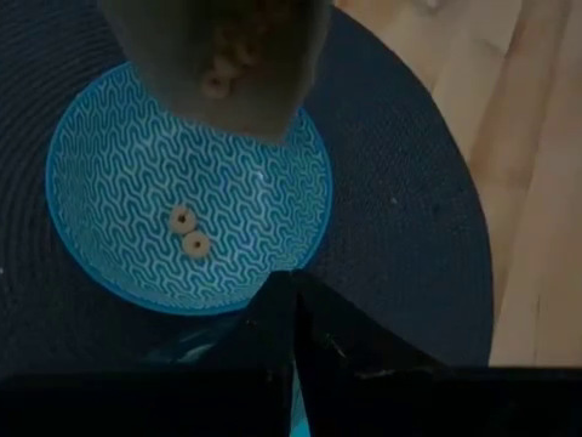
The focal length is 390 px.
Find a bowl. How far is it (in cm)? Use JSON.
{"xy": [140, 162], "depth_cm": 18.6}
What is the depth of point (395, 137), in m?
0.264
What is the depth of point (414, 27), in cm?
30.2
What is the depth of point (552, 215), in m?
0.279
